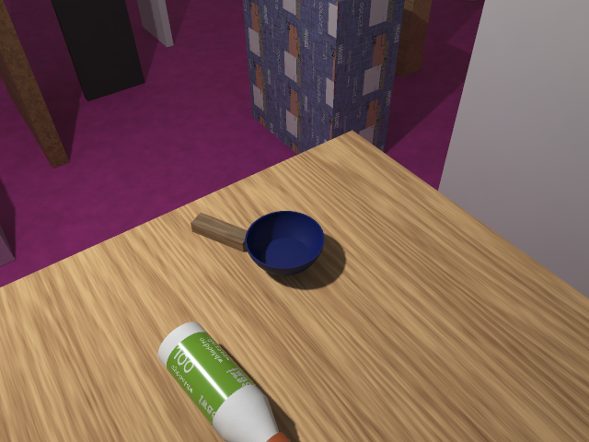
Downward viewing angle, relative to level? 45°.
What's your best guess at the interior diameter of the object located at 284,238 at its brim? 86 millimeters.
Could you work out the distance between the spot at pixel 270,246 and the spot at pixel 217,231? 66 millimeters.
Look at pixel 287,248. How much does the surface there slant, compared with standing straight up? 90°.
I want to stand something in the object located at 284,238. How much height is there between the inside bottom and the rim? 30 millimeters.
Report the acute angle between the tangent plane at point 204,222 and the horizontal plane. 1°.
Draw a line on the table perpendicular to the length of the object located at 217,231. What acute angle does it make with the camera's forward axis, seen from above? 28°.
